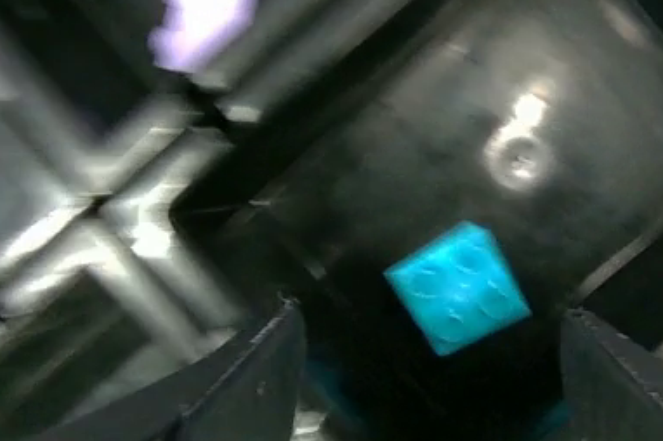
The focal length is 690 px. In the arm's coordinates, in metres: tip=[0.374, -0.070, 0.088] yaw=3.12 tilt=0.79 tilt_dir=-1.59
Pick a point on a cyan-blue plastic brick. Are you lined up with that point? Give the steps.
Cyan-blue plastic brick: pixel (459, 287)
Spot straight below the gripper: (434, 282)
Error right in the image ≈ 0.007 m
Error up in the image ≈ -0.002 m
Image right, in the arm's axes = (cos(yaw), sin(yaw)) = (cos(3.12), sin(3.12)) = (-1.000, 0.022)
Image up, in the arm's axes = (-sin(yaw), cos(yaw)) = (-0.022, -1.000)
Move = error right × image right + error up × image up = 0.007 × (-1.000, 0.022) + (-0.002) × (-0.022, -1.000) = (-0.007, 0.002) m
New position = tip + move = (0.374, -0.070) + (-0.007, 0.002) = (0.367, -0.068) m
Distance to move = √((-0.007)² + 0.002²) = 0.007 m
Lined up (within 0.02 m)? 0.007 < 0.02, so yes
